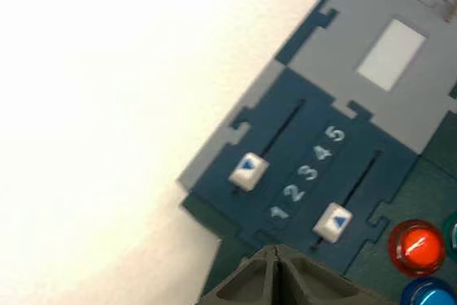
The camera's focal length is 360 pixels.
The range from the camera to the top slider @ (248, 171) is 19 centimeters.
